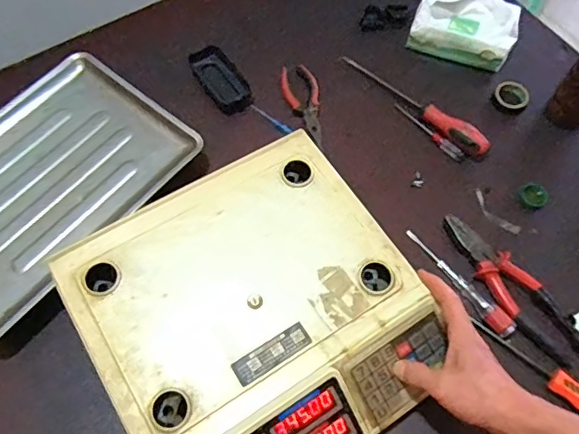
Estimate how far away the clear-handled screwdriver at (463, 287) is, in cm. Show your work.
Edge pixels: (407, 230), (511, 334)
True size across the line of sight ≈ 17.5 cm
Size in the image = sqrt((511 - 407)^2 + (334 - 230)^2) = 147 px
Focal length ≈ 510 px
Distance from the camera = focal length * true size / size in the image = 510 * 17.5 / 147 = 60.7 cm
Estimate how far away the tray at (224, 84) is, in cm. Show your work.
Edge pixels: (199, 50), (243, 110)
True size across the line of sight ≈ 10.8 cm
Size in the image = sqrt((243 - 199)^2 + (110 - 50)^2) = 74 px
Distance from the camera = focal length * true size / size in the image = 510 * 10.8 / 74 = 74.4 cm
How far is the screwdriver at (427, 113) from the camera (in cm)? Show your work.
Edge pixels: (343, 56), (482, 156)
True size across the line of sight ≈ 24.1 cm
Size in the image = sqrt((482 - 343)^2 + (156 - 56)^2) = 171 px
Distance from the camera = focal length * true size / size in the image = 510 * 24.1 / 171 = 71.9 cm
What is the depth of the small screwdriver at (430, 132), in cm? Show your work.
Edge pixels: (393, 104), (463, 160)
True size across the line of sight ≈ 12.3 cm
Size in the image = sqrt((463 - 393)^2 + (160 - 104)^2) = 90 px
Distance from the camera = focal length * true size / size in the image = 510 * 12.3 / 90 = 69.7 cm
